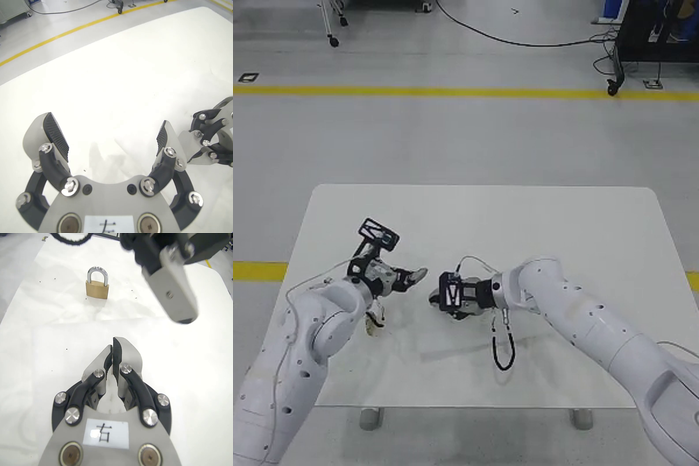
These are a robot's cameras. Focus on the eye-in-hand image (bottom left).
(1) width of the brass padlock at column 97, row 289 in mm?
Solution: 43 mm
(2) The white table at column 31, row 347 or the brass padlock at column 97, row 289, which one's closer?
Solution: the white table
